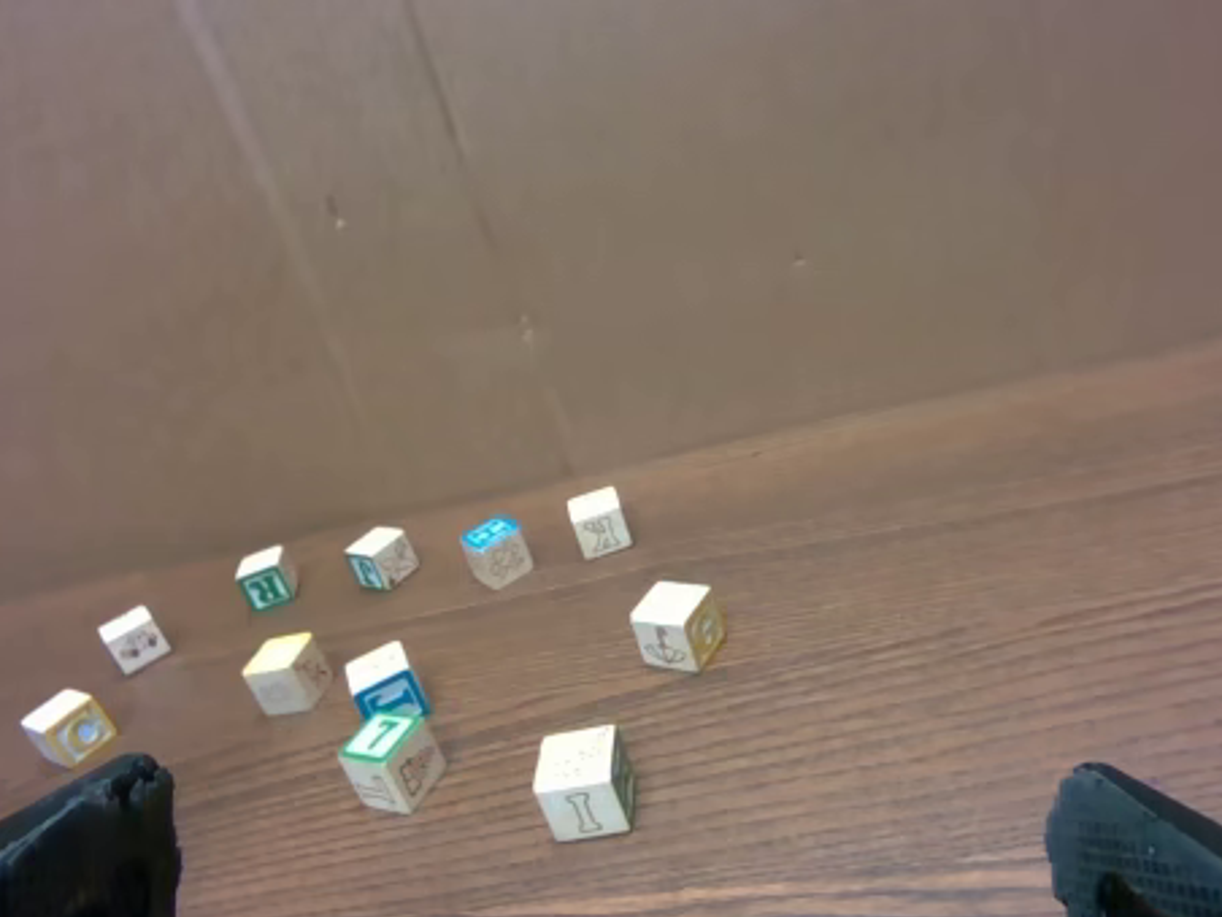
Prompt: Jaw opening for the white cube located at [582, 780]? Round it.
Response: 0.04 m.

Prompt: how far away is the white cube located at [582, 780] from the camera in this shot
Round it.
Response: 0.33 m.

